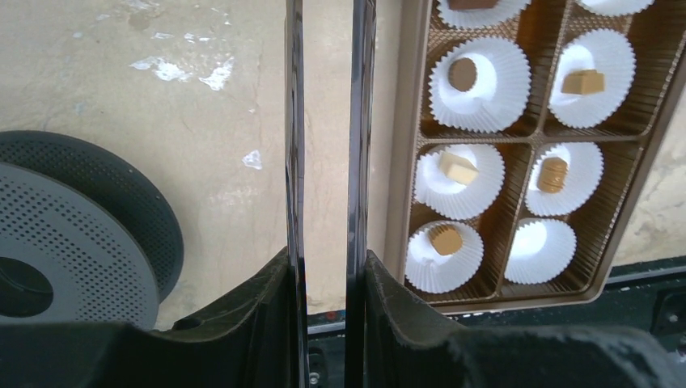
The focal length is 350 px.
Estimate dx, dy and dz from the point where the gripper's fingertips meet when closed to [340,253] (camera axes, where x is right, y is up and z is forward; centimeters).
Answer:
(0.1, -3.3, 19.8)

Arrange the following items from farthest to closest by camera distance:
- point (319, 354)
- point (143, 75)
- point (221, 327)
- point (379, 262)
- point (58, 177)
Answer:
point (319, 354), point (58, 177), point (143, 75), point (379, 262), point (221, 327)

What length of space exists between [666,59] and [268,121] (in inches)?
11.95

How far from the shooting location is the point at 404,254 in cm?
28.3

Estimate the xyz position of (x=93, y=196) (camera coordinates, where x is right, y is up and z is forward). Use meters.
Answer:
(-0.213, 0.000, 0.289)

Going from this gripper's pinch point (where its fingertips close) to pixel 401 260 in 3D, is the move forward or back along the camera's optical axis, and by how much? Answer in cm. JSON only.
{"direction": "forward", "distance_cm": 14.3}

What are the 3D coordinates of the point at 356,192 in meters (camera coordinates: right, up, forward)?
(0.003, 0.001, 0.113)

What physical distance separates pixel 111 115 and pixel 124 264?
0.116 metres

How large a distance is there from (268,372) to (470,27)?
0.258 metres

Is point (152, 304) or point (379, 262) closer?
point (379, 262)

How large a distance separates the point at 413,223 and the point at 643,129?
0.198 meters

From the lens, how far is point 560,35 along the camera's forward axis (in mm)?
235

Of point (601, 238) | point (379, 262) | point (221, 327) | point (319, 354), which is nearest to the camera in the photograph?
point (221, 327)

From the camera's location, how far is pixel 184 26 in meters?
0.249

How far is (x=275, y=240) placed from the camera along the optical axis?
332 millimetres

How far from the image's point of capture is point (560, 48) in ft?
0.780

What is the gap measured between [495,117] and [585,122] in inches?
3.13

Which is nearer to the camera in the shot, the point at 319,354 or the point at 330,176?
the point at 330,176

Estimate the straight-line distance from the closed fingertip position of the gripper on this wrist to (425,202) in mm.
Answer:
168

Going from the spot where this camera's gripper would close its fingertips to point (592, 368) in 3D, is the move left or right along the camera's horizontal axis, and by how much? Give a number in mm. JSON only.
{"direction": "right", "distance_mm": 30}

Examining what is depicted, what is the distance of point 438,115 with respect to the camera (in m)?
0.268

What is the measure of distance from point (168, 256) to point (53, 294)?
86mm

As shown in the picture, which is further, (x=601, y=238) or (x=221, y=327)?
(x=601, y=238)

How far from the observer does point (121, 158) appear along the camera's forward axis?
0.925 feet

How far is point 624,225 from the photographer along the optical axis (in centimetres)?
30.1

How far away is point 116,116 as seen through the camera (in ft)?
0.884

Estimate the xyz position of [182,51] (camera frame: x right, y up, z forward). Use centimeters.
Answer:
(-12.2, 10.7, 25.6)
